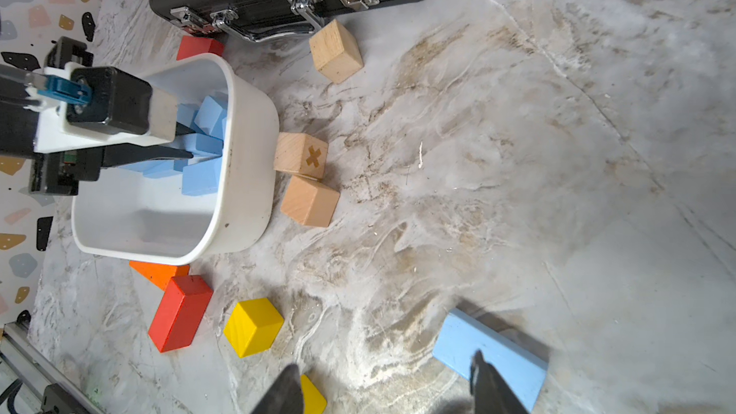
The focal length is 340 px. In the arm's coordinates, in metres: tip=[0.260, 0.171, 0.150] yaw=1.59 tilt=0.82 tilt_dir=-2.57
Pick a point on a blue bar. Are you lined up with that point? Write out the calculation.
Blue bar: at (514, 371)
Spot straight below the gripper: (497, 318)
Error right in the image ≈ 0.012 m
Error up in the image ≈ -0.024 m
Image right, in the arm's axes = (cos(yaw), sin(yaw)) = (cos(1.59), sin(1.59)) = (-0.019, 1.000)
Image up, in the arm's axes = (-sin(yaw), cos(yaw)) = (-1.000, -0.019)
Move = error right * image right + error up * image up = 0.012 * (-0.019, 1.000) + (-0.024) * (-1.000, -0.019) = (0.024, 0.012) m
Target = tip + move = (0.260, 0.171) + (0.024, 0.012) = (0.284, 0.183) m
Length of the move = sqrt(0.024^2 + 0.012^2) = 0.027 m
Lined up (within 0.02 m)? 0.027 >= 0.02, so no
